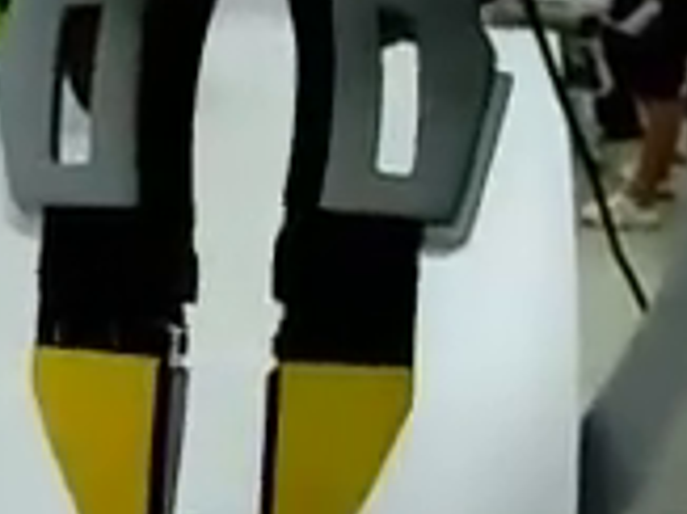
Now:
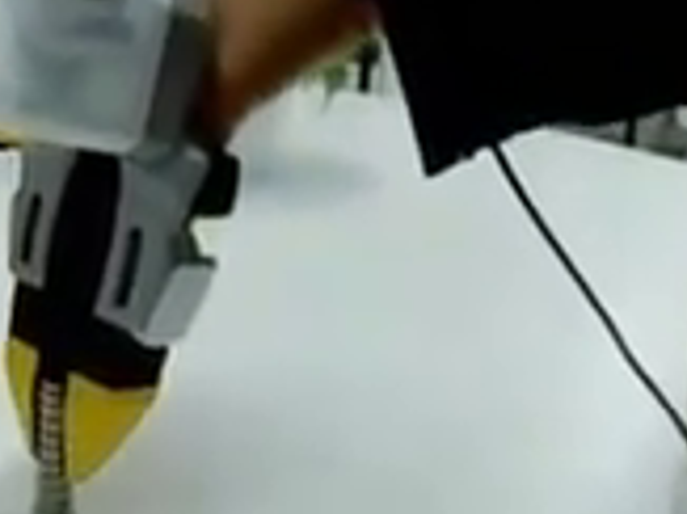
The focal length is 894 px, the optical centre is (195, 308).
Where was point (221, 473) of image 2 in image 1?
hidden
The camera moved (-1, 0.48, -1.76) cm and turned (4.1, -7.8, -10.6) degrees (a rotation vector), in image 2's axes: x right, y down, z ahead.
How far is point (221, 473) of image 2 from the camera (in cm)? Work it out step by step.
Same point in image 1: hidden, so can't triangulate
Estimated depth ~ 38.1 cm
